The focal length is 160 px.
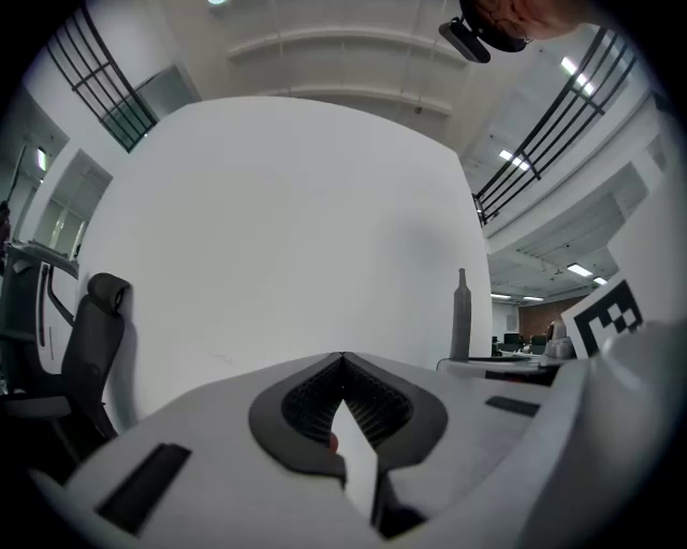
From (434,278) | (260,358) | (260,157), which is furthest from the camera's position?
(260,157)

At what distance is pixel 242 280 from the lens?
1.389 feet

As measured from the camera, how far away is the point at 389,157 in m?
0.55

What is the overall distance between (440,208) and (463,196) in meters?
0.15

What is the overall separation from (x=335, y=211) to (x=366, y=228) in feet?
0.36

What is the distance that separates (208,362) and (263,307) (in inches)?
9.90

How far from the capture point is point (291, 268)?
16.97 inches

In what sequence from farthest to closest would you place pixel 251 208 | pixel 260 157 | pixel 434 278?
pixel 260 157 > pixel 251 208 > pixel 434 278

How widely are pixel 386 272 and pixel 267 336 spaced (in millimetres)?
356

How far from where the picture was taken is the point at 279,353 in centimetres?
37.5

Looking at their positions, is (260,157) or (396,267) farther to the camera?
(260,157)

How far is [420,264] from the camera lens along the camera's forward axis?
0.43 meters

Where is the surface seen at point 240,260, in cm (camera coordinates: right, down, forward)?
(-30.2, -4.6, 43.9)

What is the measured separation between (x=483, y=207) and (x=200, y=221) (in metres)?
3.97

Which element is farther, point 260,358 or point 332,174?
point 332,174

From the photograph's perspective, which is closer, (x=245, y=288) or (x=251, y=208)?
(x=245, y=288)

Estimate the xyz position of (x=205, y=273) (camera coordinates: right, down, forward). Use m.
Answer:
(-0.434, -0.004, 0.428)

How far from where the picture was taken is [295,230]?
1.512 feet

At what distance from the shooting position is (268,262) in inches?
17.20

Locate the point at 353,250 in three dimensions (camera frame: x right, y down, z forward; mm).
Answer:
(32, -69, 443)

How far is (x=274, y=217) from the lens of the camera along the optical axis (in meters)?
0.47

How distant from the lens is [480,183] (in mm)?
4015

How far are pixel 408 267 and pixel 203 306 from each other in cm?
61.7
